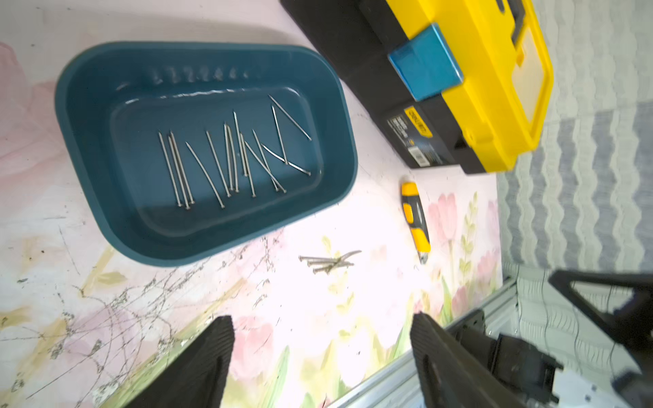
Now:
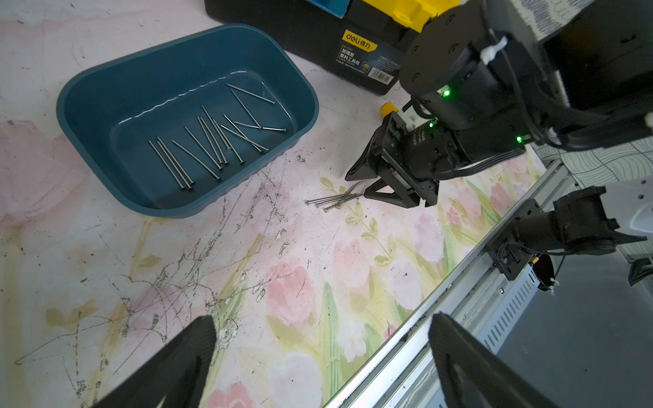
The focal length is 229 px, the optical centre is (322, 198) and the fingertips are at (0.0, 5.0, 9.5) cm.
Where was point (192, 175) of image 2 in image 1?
[195, 193]
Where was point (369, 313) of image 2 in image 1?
[313, 383]
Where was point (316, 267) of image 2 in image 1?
[284, 327]
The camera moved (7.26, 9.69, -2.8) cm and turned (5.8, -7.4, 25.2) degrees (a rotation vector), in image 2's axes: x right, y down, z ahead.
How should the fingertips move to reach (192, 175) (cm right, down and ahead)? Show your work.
Match in image 1: (195, 193)
Lens distortion: small
With the camera's turn undone = (195, 193) rotated by (-5.8, 7.4, -25.2) degrees = (243, 261)
Shift in y = 261 - 175 = 86 px
Pixels from centre = 261 - 198 = 63 px
Depth = (focal length × move down - pixels from centre × move ahead) / shift = (229 × 9.69 - 63 × (-2.8)) / 86 = (2219.01 - (-176.4)) / 86 = 2395.41 / 86 = 27.9 cm
Right of the camera ≈ -15.7 cm
Down from the camera ≈ -2.7 cm
From the fingertips = (right, down, depth) - fingertips = (-15.7, -2.7, 27.9) - (0.0, 5.0, 9.5) = (-15.7, -7.7, 18.4) cm
Between the fingers? no
